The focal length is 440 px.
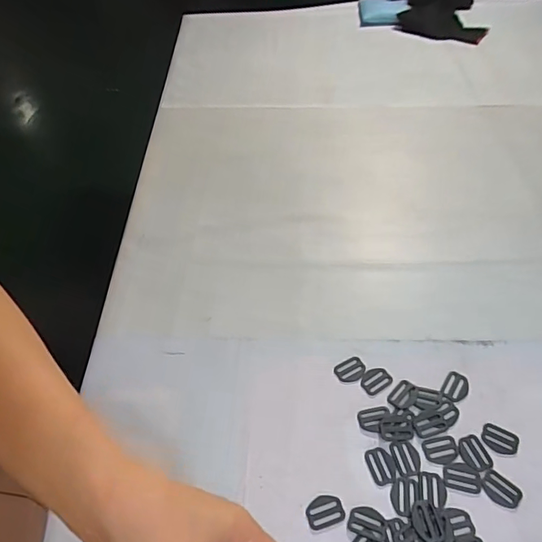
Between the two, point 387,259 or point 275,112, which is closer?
point 387,259

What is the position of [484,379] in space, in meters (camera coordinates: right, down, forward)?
(0.222, 0.113, 0.460)

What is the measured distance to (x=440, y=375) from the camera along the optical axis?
1.519 ft

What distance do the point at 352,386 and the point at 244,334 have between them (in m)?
0.134

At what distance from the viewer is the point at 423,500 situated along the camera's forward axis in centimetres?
39.0

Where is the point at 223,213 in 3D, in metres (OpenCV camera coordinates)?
(-0.068, -0.082, 0.633)

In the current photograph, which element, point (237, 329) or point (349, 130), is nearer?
point (237, 329)

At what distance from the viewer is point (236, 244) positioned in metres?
0.596

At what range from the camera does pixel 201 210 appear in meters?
0.645

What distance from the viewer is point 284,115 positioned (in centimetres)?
81.1

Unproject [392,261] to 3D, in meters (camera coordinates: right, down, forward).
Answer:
(0.157, -0.012, 0.574)

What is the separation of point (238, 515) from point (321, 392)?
221mm

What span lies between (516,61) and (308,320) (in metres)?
0.600

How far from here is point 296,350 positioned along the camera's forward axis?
489 mm

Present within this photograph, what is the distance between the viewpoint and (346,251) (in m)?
0.587

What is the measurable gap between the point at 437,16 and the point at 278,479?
94.2 cm

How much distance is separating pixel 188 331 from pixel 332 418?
0.620 ft

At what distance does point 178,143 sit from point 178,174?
6.4 centimetres

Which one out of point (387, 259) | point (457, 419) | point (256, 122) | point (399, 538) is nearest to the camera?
point (399, 538)

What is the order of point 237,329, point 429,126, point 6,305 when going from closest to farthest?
point 6,305, point 237,329, point 429,126

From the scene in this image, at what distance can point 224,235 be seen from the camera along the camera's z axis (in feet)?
1.990

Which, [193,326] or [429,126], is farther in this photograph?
[429,126]

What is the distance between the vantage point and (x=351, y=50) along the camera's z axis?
85.0 cm
